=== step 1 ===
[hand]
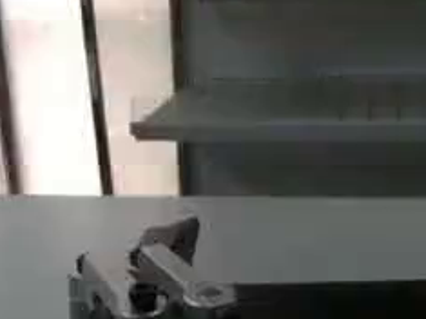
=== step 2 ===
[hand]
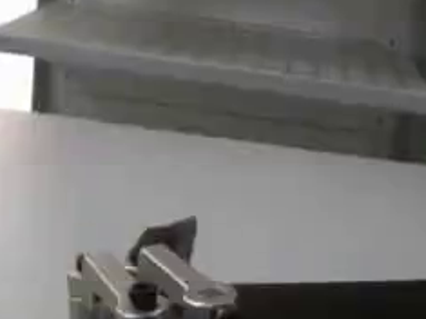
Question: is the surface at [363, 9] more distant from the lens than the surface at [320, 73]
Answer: yep

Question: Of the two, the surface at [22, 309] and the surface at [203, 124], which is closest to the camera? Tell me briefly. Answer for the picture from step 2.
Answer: I'd say the surface at [22, 309].

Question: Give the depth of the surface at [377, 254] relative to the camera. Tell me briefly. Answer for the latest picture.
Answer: Roughly 0.44 m.

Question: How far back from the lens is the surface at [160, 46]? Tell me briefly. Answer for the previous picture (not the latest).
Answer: I'd estimate 1.82 m.

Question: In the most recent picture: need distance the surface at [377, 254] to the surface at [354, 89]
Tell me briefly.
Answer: Looks like 0.73 m.

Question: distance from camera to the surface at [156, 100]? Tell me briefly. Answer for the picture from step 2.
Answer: Approximately 1.57 m.

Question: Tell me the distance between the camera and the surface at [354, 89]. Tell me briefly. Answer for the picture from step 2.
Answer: Around 1.13 m.

